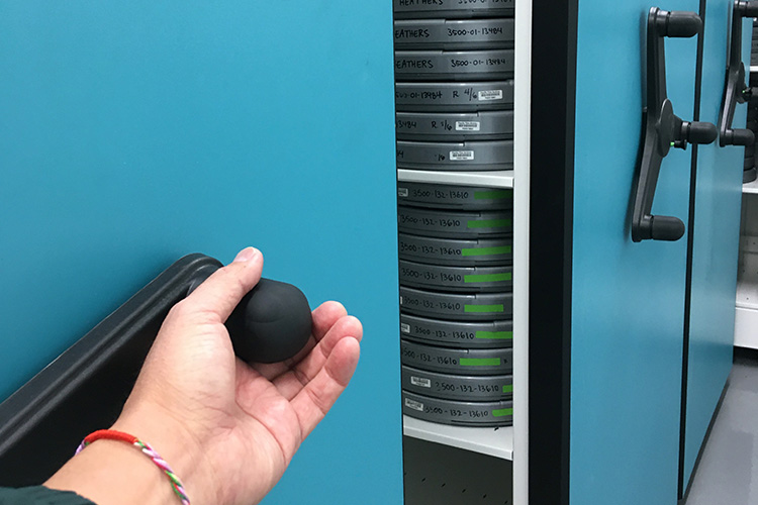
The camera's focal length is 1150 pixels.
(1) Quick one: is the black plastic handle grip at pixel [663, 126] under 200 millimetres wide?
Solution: yes
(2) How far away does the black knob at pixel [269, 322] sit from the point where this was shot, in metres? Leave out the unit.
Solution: 0.849
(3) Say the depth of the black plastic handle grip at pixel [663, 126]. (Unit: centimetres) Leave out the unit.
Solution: 186.2
